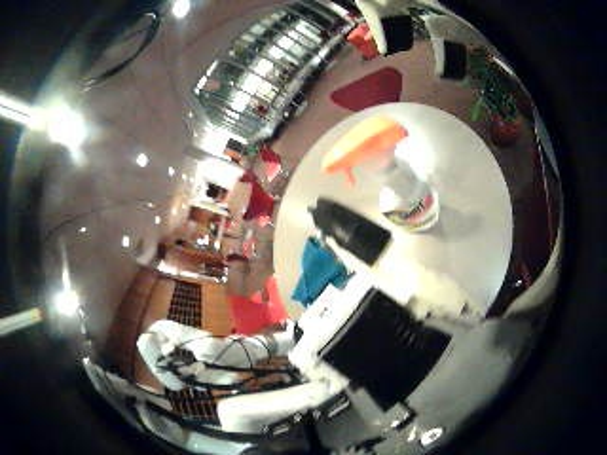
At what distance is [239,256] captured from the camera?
1.97 metres

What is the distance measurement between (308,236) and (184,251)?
542.7 centimetres

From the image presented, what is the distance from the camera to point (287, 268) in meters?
0.67

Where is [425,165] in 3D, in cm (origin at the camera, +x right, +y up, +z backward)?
(31.8, 15.3, -28.5)

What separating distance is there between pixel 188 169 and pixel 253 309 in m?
5.28

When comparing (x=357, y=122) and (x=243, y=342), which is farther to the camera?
(x=357, y=122)

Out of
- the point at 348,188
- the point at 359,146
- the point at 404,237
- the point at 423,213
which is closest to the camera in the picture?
the point at 359,146

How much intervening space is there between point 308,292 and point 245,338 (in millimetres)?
358

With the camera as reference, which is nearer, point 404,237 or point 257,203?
point 404,237

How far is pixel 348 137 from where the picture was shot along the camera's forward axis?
140 mm

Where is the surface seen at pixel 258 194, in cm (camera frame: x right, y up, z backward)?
(-56.2, 38.1, -174.9)

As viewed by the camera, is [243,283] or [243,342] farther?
[243,283]

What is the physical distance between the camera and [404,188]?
16.9cm

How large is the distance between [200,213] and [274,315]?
211.78 inches

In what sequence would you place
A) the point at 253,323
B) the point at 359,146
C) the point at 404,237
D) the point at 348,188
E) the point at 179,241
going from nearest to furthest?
the point at 359,146
the point at 404,237
the point at 348,188
the point at 253,323
the point at 179,241

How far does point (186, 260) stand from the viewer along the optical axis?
3.86m

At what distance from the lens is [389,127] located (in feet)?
0.35

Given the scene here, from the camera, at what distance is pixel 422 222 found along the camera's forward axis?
240 mm

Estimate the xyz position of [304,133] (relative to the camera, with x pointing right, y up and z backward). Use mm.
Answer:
(18, 1966, -2796)

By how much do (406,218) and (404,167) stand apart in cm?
12.8

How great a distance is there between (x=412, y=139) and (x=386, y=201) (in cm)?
29.2

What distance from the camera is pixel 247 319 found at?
1105 millimetres

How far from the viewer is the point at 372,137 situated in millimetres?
117
